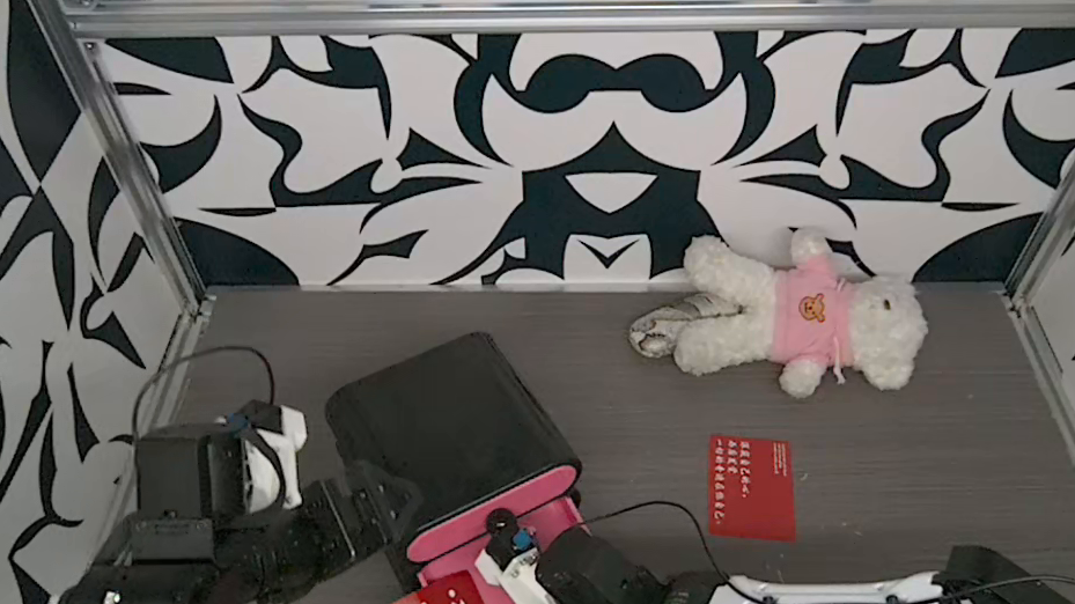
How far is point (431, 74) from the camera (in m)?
1.019
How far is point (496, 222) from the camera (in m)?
1.187
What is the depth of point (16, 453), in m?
0.897
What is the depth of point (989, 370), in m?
1.165
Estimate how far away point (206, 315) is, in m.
1.221
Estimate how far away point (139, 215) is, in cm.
112.7
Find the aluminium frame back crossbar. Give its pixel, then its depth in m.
(81, 9), 0.930 m
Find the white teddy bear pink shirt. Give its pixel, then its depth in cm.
(819, 316), 109.3 cm
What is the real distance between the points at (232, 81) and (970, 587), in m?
0.930
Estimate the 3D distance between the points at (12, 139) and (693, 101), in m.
0.736
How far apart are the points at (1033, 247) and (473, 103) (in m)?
0.782
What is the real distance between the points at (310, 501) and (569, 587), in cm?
20.7
